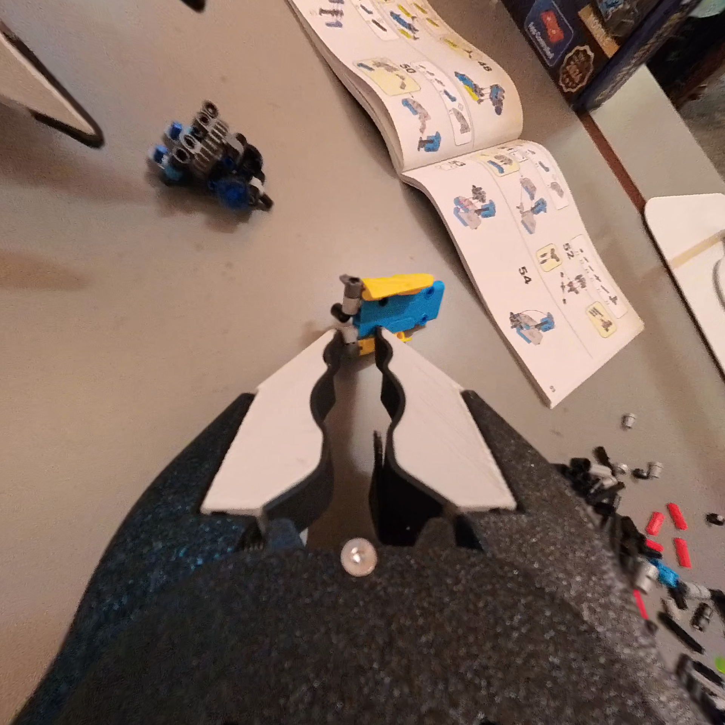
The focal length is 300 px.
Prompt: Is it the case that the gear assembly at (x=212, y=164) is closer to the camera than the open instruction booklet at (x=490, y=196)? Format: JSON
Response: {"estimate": true}

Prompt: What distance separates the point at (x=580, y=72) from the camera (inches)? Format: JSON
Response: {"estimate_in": 10.8}

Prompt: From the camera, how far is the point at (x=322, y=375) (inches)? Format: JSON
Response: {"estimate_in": 4.0}

